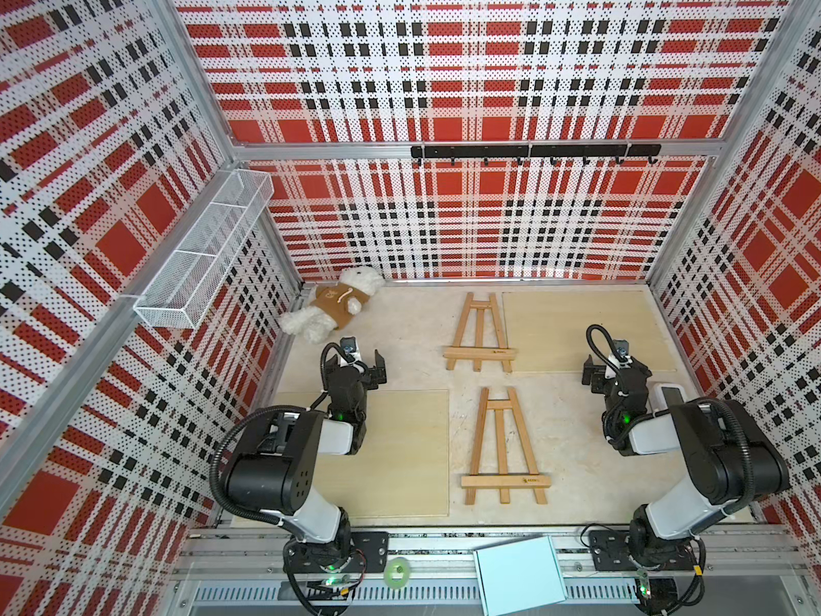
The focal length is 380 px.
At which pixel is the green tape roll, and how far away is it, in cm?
(401, 562), 74.1 cm
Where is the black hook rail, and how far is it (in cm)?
(552, 151), 90.1 cm
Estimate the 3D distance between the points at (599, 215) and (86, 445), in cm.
121.5
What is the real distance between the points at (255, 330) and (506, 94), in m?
0.880
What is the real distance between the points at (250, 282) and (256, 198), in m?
0.276
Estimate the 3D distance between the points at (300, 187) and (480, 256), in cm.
56.3
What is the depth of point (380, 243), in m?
1.182
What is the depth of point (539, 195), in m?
1.047
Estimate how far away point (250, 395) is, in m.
1.026
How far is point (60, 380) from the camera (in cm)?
52.3
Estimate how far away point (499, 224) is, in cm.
113.4
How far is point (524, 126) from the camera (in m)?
0.892
